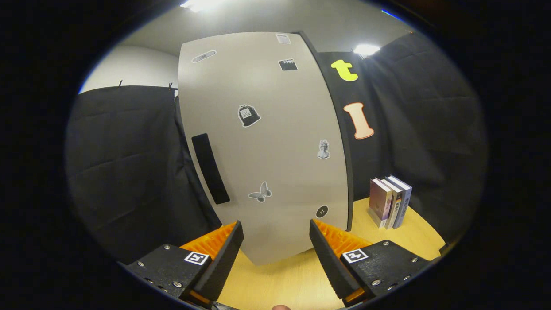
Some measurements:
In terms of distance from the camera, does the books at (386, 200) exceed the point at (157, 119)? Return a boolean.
False

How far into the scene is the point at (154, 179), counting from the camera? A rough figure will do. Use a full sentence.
The depth at the point at (154, 179) is 74 centimeters.

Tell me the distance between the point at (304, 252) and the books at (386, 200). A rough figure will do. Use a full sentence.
In the real scene, the point at (304, 252) and the books at (386, 200) are separated by 42 centimeters, point to point.

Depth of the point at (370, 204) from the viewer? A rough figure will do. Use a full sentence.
The point at (370, 204) is at a depth of 55 centimeters.

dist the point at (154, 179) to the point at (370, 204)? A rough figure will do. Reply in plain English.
Straight-line distance, the point at (154, 179) to the point at (370, 204): 133 centimeters.

